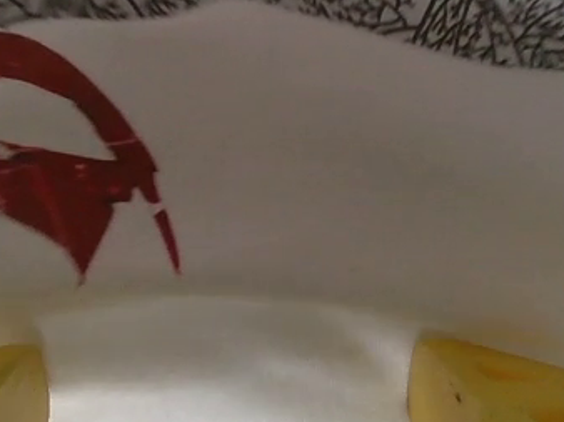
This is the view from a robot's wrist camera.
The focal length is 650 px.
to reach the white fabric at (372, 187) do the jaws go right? Yes
